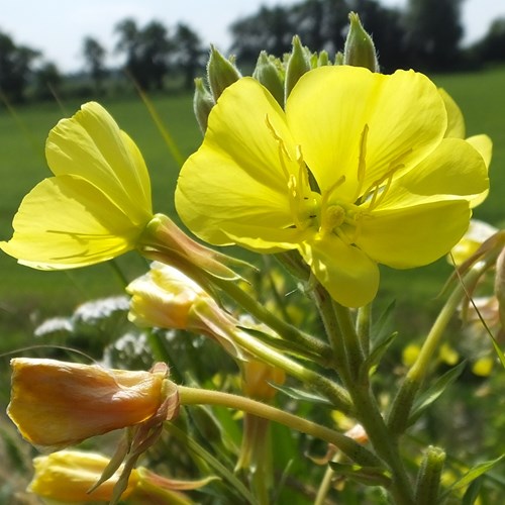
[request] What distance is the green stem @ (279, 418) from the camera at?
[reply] 0.235 metres
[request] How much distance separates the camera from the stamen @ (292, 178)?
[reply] 0.221 metres
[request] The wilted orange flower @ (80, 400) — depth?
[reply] 0.214 metres
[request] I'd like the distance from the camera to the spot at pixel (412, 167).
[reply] 0.222 metres
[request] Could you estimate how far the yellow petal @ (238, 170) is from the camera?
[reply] 0.223 metres
